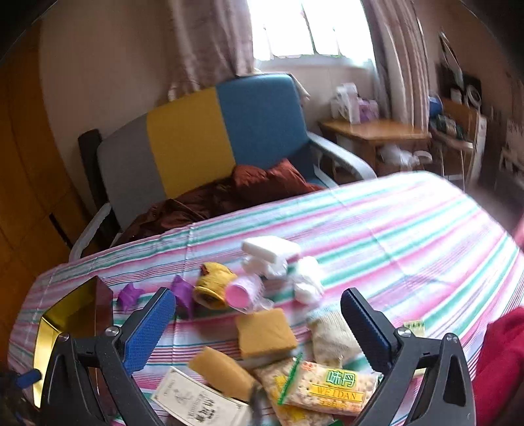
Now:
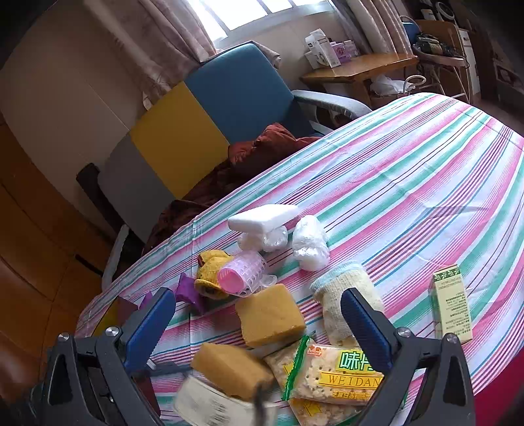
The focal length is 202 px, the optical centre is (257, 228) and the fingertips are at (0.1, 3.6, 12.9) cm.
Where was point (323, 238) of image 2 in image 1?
[320, 279]
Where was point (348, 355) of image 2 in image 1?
[333, 373]
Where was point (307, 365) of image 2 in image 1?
[299, 377]
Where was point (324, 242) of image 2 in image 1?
[320, 282]
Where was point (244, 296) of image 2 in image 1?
[244, 312]
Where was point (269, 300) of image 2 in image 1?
[269, 320]
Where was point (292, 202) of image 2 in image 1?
[294, 240]
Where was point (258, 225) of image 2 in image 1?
[271, 254]
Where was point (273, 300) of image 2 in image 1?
[273, 320]
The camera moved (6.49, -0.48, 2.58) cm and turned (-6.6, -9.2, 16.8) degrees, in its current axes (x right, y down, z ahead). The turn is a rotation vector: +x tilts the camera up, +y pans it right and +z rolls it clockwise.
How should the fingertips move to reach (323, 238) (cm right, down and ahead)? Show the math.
In image 1: (320, 279)
Lens distortion: small
Without the rotation = (320, 279) rotated by (6.6, 9.2, -16.8) degrees = (366, 232)
Disparity in x = 366 - 323 = 43 px
Pixels from centre = 366 - 257 = 109 px
Depth = (focal length × move right - pixels from centre × move ahead) / disparity = (202 × 6.49 - 109 × 2.58) / 43 = (1310.98 - 281.22) / 43 = 1029.76 / 43 = 23.9 cm
Right of the camera ≈ 8.2 cm
Down from the camera ≈ 1.2 cm
From the fingertips = (right, down, depth) - fingertips = (8.2, 1.2, 23.9) - (0.1, 3.6, 12.9) = (8.1, -2.4, 11.0) cm
Between the fingers? no
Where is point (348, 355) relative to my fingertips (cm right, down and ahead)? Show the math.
In image 1: (333, 373)
Lens distortion: too large to triangulate
Estimated depth ≈ 12.5 cm
Right of the camera ≈ 7.3 cm
Down from the camera ≈ 10.1 cm
From the fingertips = (right, down, depth) - fingertips = (7.3, 10.1, 12.5) - (0.1, 3.6, 12.9) = (7.2, 6.5, -0.4) cm
Between the fingers? no
